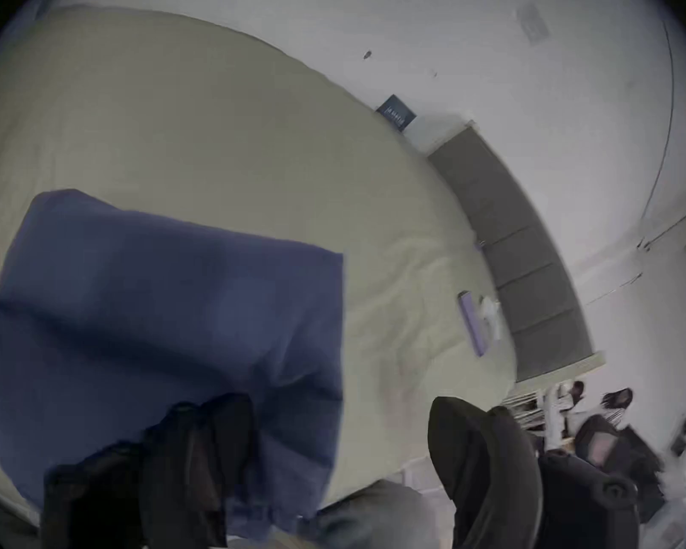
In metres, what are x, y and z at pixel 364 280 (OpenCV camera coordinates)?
(0.027, 0.007, 0.303)

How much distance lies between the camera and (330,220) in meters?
0.306

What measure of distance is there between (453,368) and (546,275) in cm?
54.9

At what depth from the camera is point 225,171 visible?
0.220 meters

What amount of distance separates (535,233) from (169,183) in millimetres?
976

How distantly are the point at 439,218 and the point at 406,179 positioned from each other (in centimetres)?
15.0

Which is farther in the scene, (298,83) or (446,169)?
(446,169)

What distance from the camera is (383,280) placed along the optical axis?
0.333 m

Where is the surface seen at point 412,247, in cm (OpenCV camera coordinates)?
(13.2, -5.4, 45.1)

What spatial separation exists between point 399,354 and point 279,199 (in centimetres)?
23.8

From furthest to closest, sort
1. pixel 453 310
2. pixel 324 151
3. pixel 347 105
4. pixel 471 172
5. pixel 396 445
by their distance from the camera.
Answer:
pixel 471 172
pixel 347 105
pixel 453 310
pixel 324 151
pixel 396 445

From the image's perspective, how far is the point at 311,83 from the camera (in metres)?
0.579

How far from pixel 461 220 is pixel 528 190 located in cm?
110.7

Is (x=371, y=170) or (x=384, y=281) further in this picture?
(x=371, y=170)

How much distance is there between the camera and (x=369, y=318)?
0.280 metres

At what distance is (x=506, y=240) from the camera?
74.9 cm

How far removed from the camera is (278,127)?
0.326m

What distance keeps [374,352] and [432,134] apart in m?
1.263

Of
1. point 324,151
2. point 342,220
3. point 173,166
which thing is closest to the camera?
point 173,166

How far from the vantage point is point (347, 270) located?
287 millimetres

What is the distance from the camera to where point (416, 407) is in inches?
10.87

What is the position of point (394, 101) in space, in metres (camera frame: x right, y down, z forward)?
(0.236, -0.815, 0.941)

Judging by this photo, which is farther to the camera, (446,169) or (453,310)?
(446,169)
